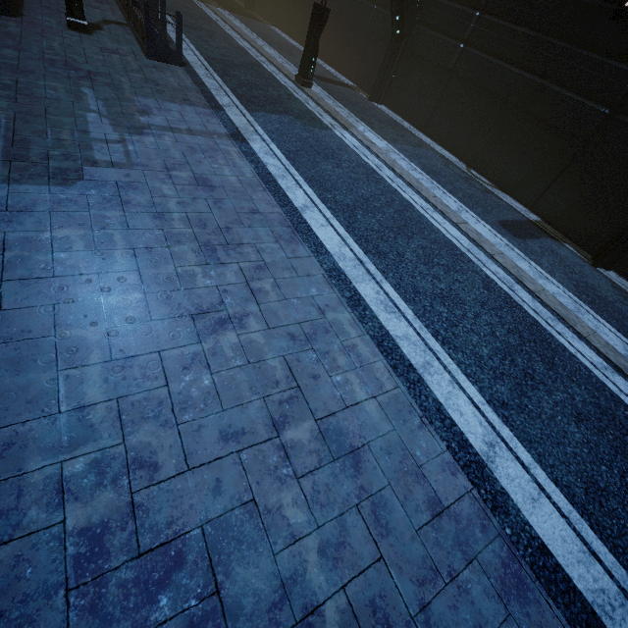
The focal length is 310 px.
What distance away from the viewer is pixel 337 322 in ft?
14.2

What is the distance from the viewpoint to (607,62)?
8.67m

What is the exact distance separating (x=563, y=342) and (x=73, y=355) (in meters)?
7.42

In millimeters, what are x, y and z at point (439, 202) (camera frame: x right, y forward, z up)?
(3443, 8641, 3065)

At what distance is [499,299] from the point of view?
6125 mm

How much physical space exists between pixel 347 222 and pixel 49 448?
5.58 meters

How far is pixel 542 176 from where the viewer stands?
1054cm

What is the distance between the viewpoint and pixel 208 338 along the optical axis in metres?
3.53

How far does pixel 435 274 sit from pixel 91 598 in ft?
19.9

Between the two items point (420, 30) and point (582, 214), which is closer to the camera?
point (582, 214)

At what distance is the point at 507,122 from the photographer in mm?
11148

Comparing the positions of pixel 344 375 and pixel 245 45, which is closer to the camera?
pixel 344 375

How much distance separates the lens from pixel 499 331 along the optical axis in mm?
5398

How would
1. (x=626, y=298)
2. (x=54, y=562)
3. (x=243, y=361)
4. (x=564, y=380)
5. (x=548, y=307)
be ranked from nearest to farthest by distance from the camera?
(x=54, y=562) < (x=243, y=361) < (x=564, y=380) < (x=548, y=307) < (x=626, y=298)

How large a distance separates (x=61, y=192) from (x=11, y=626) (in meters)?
4.67

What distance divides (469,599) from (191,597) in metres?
2.23

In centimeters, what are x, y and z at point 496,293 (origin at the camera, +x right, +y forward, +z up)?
(361, 623, 40)

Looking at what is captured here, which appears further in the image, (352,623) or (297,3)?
(297,3)

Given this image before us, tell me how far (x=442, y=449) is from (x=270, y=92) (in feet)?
39.8

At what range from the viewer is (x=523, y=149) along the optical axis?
1088cm

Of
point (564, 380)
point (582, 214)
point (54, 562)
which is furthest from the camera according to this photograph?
point (582, 214)

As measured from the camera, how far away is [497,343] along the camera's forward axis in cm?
514

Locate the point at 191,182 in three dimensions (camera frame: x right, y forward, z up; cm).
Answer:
(-217, 557, 234)
